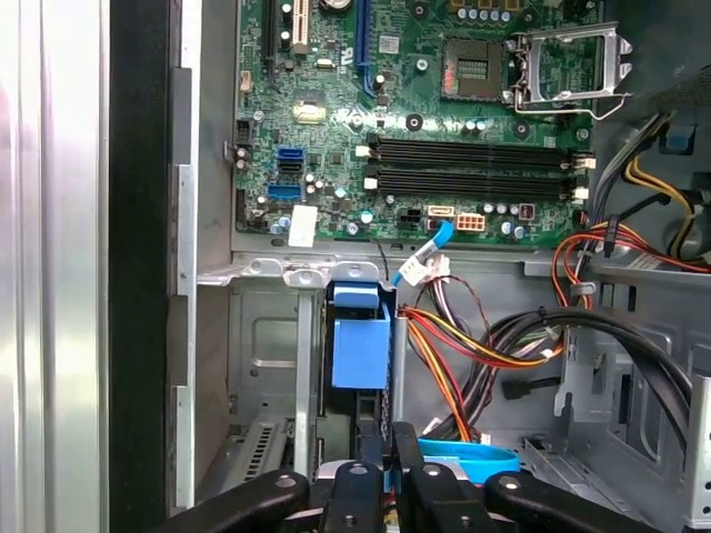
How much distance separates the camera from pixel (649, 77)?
26.1 centimetres
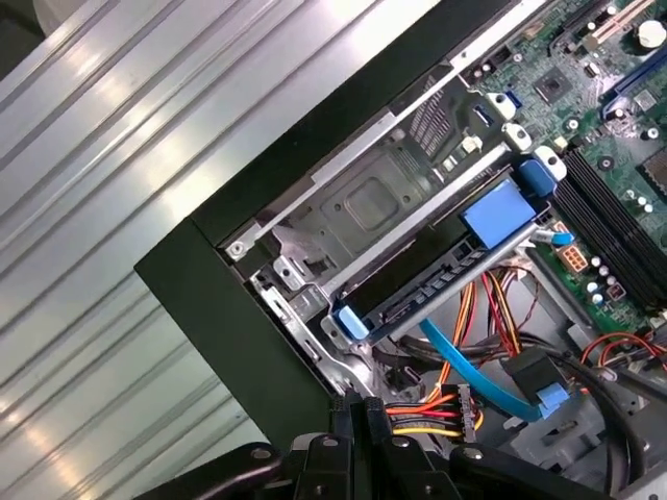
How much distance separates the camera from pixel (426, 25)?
16.9 centimetres
